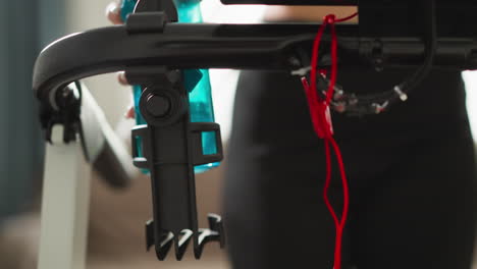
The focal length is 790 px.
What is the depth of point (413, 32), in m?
0.601
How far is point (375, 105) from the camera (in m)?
0.575
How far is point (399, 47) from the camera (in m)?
0.595
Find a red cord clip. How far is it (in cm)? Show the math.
Pixel: (319, 113)
Opposite edges: (304, 77), (328, 137)
Size in pixels = sqrt((328 - 304)**2 + (137 - 77)**2) = 65 px
Physical size ~ 4.8 cm
Depth = focal length * physical size / size in pixels = 790 * 4.8 / 65 = 58.3 cm
